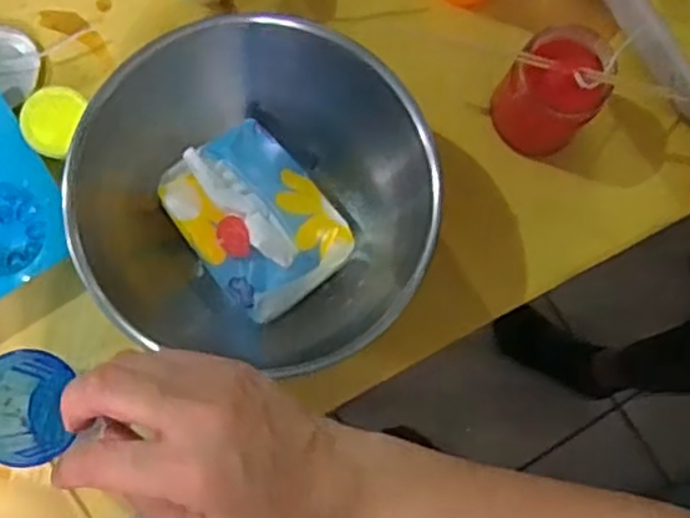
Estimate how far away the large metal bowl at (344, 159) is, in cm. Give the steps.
Endpoints: (60, 189), (443, 189)
Real size: about 26.3 cm
Apparent size = 443 - 60 = 383 px
Focal length: about 760 px
Depth = focal length * real size / apparent size = 760 * 26.3 / 383 = 52.2 cm
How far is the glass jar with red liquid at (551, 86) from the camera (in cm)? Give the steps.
Endpoints: (597, 39), (505, 144)
Real size: about 9.9 cm
Apparent size = sqrt((597 - 505)^2 + (144 - 39)^2) = 140 px
Depth = focal length * real size / apparent size = 760 * 9.9 / 140 = 53.7 cm
